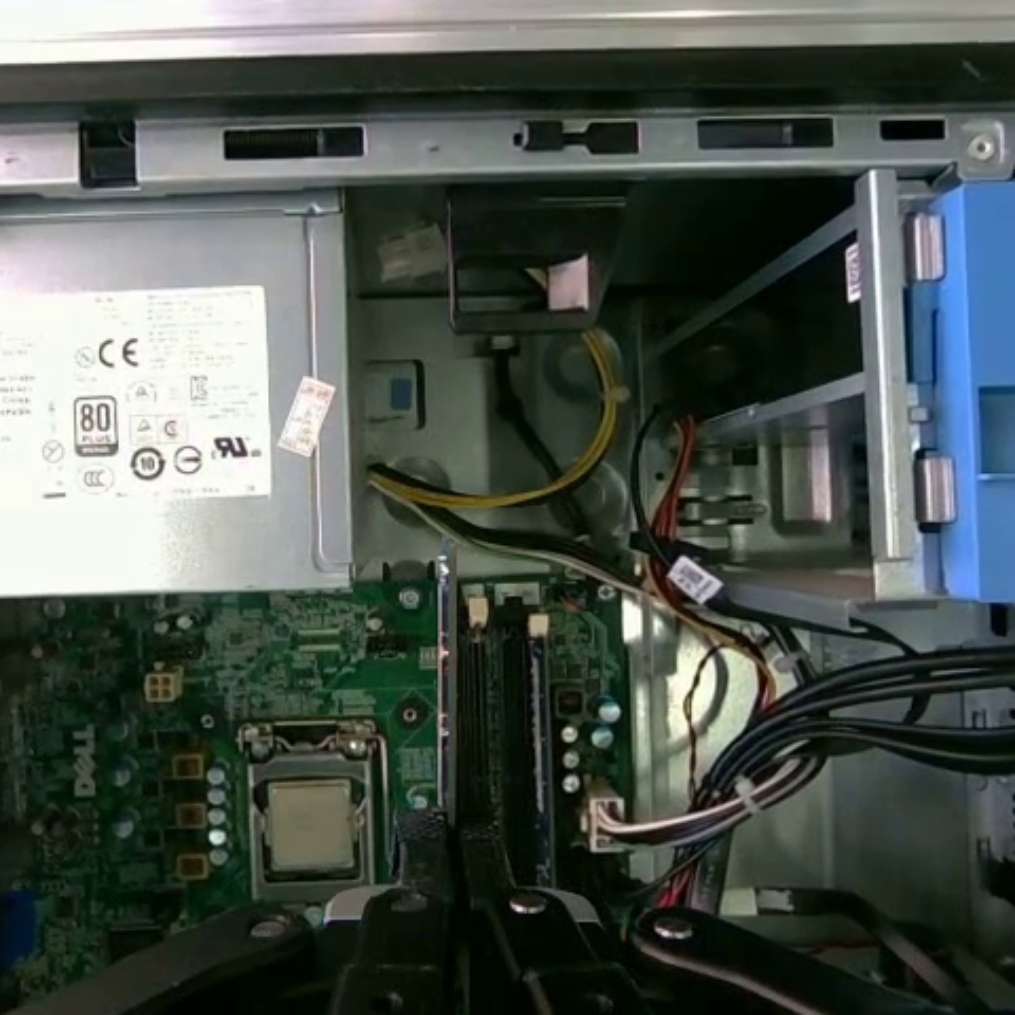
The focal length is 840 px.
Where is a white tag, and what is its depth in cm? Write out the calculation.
Position in the image: (311, 400)
Edges: (294, 453), (318, 381)
Span in pixels = sqrt((318 - 294)^2 + (453 - 381)^2) = 76 px
Actual span: about 1.5 cm
Distance from the camera = focal length * actual span / span in pixels = 840 * 1.5 / 76 = 16.6 cm
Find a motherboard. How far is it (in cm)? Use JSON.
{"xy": [214, 751], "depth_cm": 30.8}
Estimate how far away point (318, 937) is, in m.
0.109
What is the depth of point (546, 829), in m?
0.297
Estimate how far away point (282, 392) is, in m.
0.169
